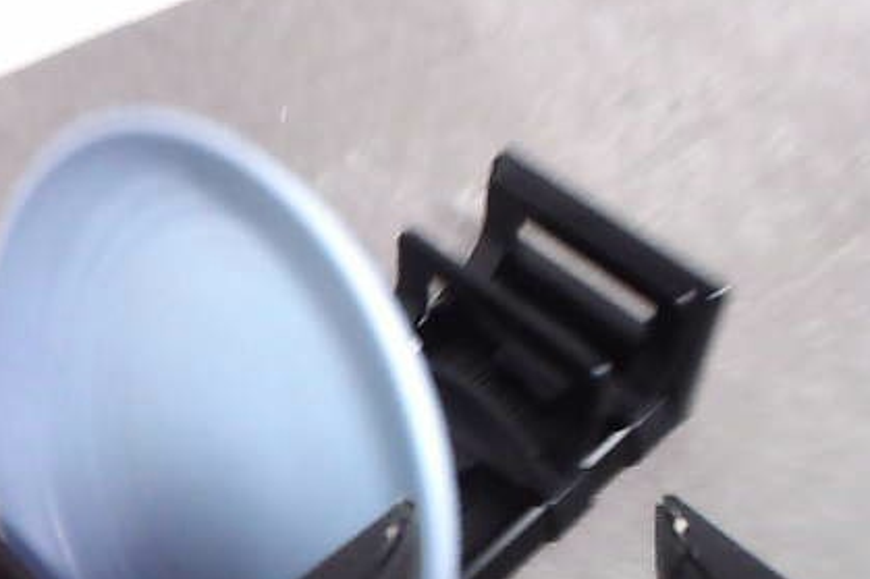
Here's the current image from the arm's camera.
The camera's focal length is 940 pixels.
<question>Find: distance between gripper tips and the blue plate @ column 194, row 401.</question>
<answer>approximately 18.0 centimetres</answer>
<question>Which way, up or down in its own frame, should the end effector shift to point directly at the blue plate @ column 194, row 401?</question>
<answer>down</answer>
